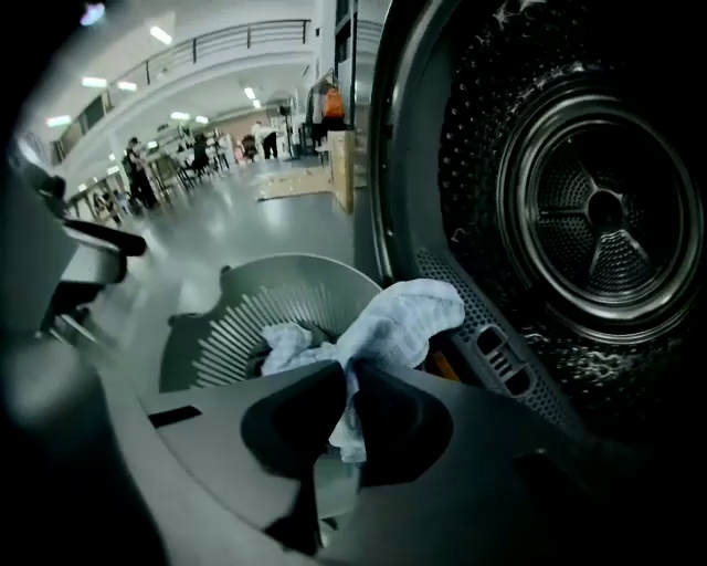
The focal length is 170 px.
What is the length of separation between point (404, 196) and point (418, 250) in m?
0.06

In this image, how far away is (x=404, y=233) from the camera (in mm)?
185

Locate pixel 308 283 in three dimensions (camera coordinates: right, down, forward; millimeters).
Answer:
(-85, 9, 312)

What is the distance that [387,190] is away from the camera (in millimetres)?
184

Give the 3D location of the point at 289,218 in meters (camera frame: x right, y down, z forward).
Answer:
(-0.405, -0.391, 1.001)

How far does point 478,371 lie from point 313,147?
4.47 m

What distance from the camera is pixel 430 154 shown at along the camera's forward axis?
0.15m

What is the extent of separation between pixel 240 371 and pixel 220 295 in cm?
17.5

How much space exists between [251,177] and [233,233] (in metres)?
1.89

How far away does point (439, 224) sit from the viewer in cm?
19.8

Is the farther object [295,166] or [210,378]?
[295,166]

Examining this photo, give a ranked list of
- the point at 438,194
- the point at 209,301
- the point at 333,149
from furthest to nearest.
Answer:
the point at 333,149
the point at 209,301
the point at 438,194

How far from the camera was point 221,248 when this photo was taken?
0.80m

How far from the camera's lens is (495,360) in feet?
0.40

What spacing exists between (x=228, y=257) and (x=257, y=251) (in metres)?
0.18

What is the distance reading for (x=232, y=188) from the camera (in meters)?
1.75

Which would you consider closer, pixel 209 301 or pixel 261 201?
pixel 209 301

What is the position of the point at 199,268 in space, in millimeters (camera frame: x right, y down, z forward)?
(-810, -58, 694)

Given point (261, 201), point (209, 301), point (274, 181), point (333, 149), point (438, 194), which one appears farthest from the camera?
point (274, 181)

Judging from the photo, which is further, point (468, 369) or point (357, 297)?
point (357, 297)

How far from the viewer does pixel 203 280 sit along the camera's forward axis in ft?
2.08

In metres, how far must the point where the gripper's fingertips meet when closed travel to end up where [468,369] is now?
0.13

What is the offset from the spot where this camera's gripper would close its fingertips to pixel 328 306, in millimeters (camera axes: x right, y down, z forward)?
(-44, 5, 238)

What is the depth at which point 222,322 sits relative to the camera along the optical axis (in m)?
0.27

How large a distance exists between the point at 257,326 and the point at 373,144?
0.40 metres

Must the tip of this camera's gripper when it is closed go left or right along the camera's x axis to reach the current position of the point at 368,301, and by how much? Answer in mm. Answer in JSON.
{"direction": "right", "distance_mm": 31}

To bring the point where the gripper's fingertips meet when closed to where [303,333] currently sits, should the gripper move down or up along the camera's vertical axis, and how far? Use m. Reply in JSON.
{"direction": "down", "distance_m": 0.067}
